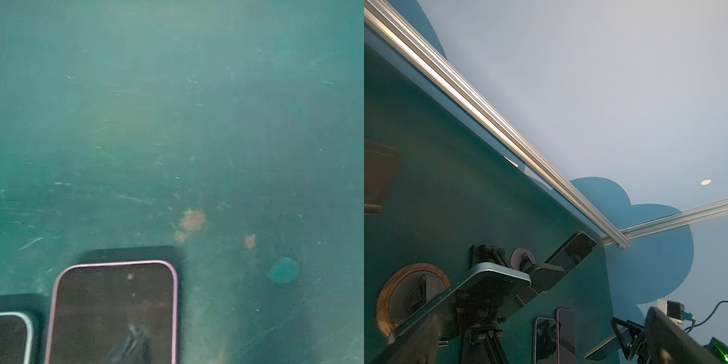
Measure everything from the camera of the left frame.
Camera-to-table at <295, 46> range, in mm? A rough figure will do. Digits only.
234

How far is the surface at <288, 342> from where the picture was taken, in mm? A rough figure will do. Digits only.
191

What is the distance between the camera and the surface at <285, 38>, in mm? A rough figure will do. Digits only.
237

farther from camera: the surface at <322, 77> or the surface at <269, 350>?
surface at <322, 77>

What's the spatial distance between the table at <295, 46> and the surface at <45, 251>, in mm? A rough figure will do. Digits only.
225

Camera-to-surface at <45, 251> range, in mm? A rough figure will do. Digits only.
231

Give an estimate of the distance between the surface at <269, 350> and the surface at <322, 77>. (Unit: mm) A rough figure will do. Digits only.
185

